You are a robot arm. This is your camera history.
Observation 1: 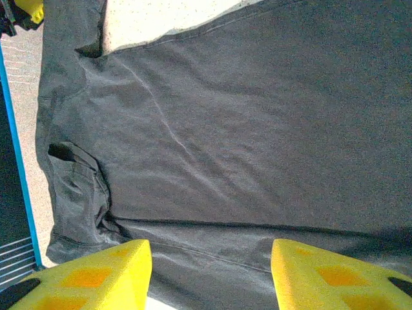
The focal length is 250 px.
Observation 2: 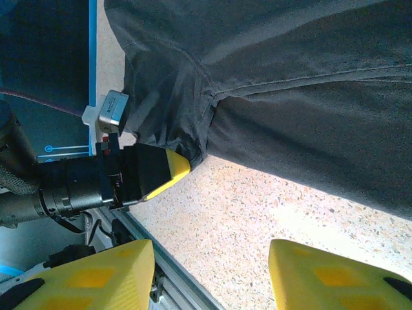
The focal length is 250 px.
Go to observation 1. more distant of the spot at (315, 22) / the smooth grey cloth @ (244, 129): The smooth grey cloth @ (244, 129).
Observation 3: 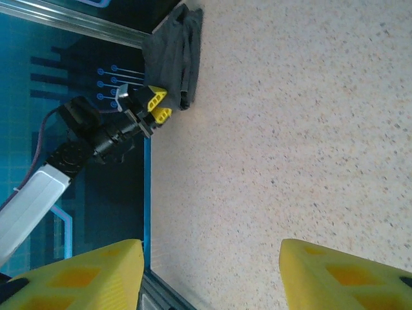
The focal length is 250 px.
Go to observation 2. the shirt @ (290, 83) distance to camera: 22.2 cm.
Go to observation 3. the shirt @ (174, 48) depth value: 54.5 cm.
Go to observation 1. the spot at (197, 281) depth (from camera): 31.7 cm.
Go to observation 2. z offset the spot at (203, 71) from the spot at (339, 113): 8.3 cm.
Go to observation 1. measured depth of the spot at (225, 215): 27.6 cm.
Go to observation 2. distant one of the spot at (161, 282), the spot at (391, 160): The spot at (161, 282).
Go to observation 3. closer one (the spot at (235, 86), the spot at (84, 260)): The spot at (84, 260).
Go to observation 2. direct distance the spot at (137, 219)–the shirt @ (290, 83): 38.5 cm.
